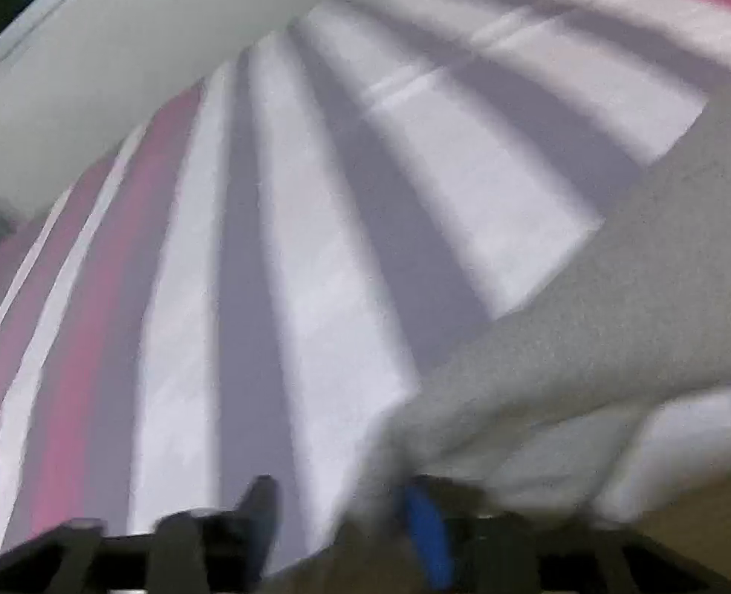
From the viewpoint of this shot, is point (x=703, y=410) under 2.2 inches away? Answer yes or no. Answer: No
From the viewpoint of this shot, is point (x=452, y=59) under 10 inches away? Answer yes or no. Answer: No
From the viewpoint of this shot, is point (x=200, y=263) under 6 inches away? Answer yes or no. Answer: No
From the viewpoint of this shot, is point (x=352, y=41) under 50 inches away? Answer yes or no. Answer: Yes
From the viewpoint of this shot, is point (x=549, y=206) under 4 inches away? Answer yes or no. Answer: No
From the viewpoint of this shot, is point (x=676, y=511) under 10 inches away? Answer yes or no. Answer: Yes
